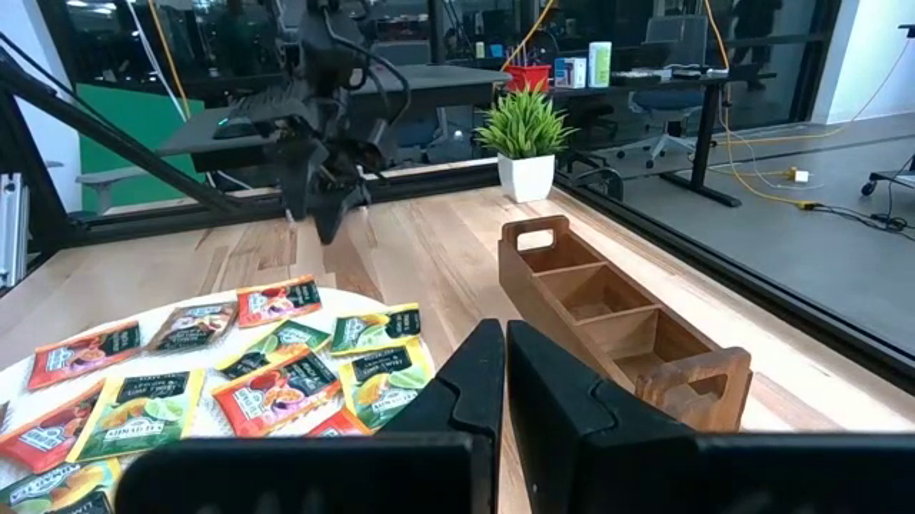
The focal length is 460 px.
**Question:** Depth to the wooden tray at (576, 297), please. Answer in a sentence.
**Answer:** Along the camera's viewing axis, the wooden tray is 16.0in out.

**Question:** Suppose you drive the end effector forward by 3in. Would you still come up short of the reddish packet at (36, 444)? Answer yes or no.
**Answer:** Yes

**Question:** image from the wrist: is it up or down to get on the reddish packet at (36, 444)
Answer in a sentence.
**Answer:** For the fingers to point right at the reddish packet at (36, 444), the wrist-cam view says move down.

**Question:** State whether the reddish packet at (36, 444) appears left or right of the gripper. Answer in a sentence.
**Answer:** To line up with the reddish packet at (36, 444), the gripper must shift left.

**Question:** quick check: the wooden tray left or right of the tool tip
Answer in a sentence.
**Answer:** With the gripper as reference, the wooden tray sits to the right.

